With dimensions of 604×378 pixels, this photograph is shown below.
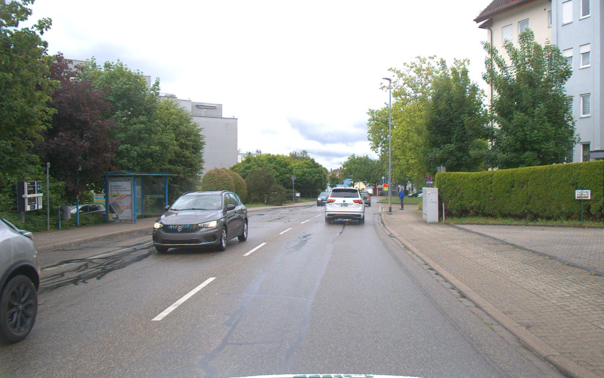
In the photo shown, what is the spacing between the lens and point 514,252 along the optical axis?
11.4 m

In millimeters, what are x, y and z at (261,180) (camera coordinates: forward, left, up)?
(50590, 4517, 468)

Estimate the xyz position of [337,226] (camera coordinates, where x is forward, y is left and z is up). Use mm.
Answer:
(22021, -1309, -1672)

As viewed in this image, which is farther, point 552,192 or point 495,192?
point 495,192

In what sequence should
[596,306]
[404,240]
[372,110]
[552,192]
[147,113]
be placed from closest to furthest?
[596,306], [404,240], [552,192], [147,113], [372,110]

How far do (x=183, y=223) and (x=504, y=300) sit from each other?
26.7 ft

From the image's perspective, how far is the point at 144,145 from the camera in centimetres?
2689

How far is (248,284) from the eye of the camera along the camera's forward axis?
8.22 meters

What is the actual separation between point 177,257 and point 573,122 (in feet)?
74.6

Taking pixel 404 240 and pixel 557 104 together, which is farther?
pixel 557 104

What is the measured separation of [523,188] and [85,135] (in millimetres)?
17927

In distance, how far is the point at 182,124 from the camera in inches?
1329

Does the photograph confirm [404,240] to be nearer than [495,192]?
Yes

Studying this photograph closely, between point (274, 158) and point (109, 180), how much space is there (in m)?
41.1

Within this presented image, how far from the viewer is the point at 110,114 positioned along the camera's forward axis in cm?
2443

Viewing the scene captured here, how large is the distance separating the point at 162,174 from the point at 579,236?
20624 millimetres

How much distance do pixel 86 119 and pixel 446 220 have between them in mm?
16418

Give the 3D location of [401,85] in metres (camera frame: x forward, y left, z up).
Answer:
(65.48, -12.25, 12.36)

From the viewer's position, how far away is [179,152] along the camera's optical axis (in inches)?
1293

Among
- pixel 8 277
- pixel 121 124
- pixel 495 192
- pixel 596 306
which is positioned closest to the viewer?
pixel 8 277

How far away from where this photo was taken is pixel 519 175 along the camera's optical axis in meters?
19.5

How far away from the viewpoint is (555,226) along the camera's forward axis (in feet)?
56.5

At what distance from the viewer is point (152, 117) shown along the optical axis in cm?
2754
